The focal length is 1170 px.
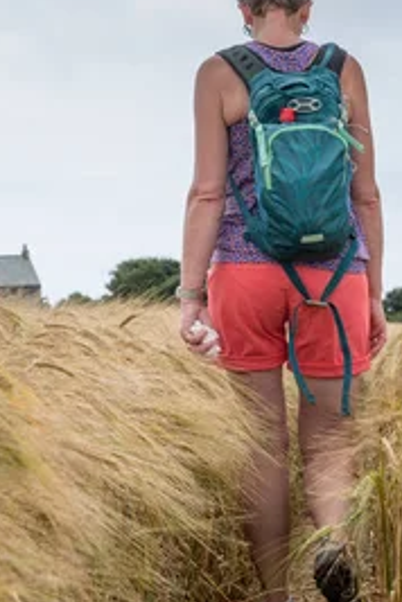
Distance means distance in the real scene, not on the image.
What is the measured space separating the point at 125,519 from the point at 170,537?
0.74m

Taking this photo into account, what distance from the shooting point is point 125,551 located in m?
2.50

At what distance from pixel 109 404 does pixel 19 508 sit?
0.83m

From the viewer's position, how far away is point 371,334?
3.43m

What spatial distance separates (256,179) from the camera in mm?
3050

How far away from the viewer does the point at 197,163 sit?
3.17 meters

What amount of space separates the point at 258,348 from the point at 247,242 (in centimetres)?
29

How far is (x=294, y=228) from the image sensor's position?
117 inches

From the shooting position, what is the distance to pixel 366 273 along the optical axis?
334cm

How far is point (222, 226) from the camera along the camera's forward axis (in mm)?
3232

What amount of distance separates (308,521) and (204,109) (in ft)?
8.44

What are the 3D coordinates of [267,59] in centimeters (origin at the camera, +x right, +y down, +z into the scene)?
(18, -65, 314)

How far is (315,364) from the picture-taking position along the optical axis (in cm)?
320

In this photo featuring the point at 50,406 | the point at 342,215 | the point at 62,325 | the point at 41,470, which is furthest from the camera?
the point at 62,325

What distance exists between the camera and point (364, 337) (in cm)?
324

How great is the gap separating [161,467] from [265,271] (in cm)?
83

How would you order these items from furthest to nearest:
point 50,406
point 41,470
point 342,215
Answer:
point 342,215 → point 50,406 → point 41,470

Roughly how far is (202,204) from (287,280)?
313 millimetres

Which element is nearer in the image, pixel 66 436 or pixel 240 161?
pixel 66 436

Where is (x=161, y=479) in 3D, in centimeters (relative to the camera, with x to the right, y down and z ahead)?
(-8, 37, 249)

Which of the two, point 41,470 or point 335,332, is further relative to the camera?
point 335,332

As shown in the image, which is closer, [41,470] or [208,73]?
[41,470]

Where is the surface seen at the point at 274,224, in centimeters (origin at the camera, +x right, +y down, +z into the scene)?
(19, -20, 300)
